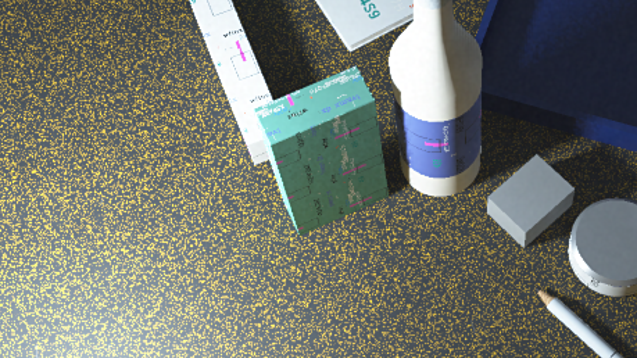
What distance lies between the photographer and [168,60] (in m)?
1.25

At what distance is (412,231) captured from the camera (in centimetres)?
113.6

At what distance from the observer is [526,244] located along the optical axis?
1.11m

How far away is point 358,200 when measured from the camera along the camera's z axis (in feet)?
3.72

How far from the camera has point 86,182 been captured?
1196 mm
